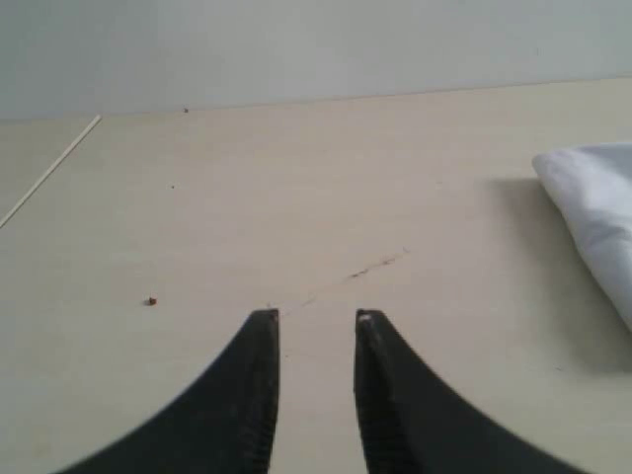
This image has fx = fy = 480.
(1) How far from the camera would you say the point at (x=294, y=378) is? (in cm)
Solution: 31.2 centimetres
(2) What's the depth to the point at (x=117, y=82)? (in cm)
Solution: 67.2 centimetres
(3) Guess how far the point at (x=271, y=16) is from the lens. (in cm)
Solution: 61.4 centimetres
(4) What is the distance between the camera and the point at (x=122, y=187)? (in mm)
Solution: 535 millimetres
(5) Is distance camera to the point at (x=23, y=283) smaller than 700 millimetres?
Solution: yes
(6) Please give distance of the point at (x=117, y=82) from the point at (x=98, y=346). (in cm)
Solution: 43.8 centimetres
